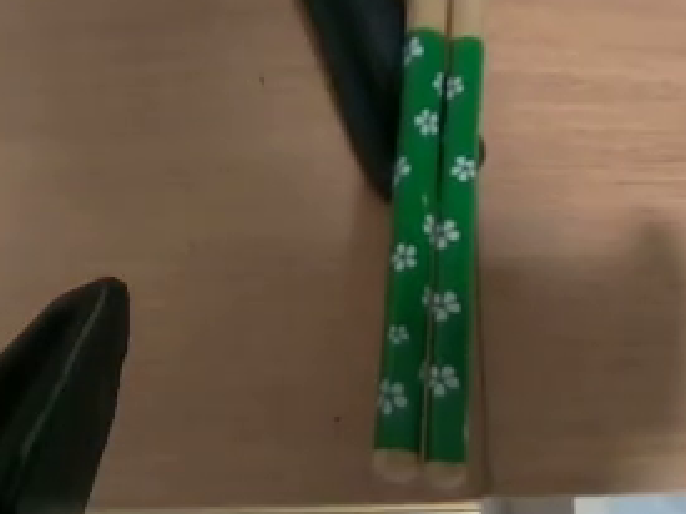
**What distance is the point at 238,173 from the camera at?**
Looks like 7.3 inches.

**please estimate depth for the point at 48,233**
I'd estimate 7.0 inches.

**Tell me how far into the scene the point at 193,345 sits, measured from the camera.**
Close to 6.8 inches.

**What depth does the camera see the point at 145,288 at?**
6.9 inches or so.

**What is the depth value of the point at 178,235?**
That's 7.1 inches.

**Find the distance between the point at 520,215 and the camera.**
Around 7.3 inches.

**Please report the distance between the lens and the point at 26,133.**
I'd say 7.3 inches.

**Work out how far the point at 193,345 is from the point at 520,215.**
It's about 3.1 inches.

